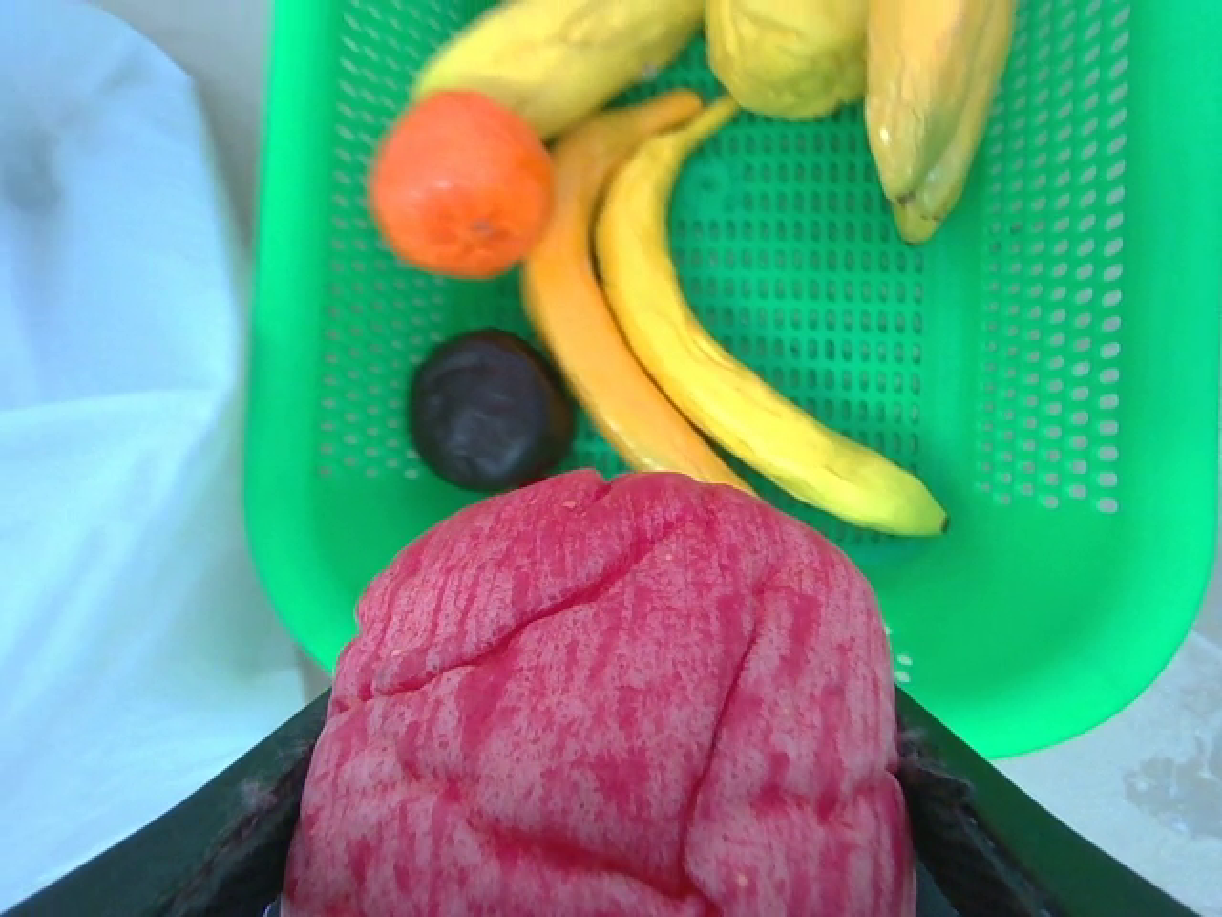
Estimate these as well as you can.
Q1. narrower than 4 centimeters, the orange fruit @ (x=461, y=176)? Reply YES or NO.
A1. NO.

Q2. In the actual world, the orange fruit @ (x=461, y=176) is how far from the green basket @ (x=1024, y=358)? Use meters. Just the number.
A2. 0.190

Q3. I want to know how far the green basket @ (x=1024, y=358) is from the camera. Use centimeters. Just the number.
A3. 24.5

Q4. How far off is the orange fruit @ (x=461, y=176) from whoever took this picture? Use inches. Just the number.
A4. 9.1

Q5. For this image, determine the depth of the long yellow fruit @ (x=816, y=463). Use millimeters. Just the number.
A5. 262

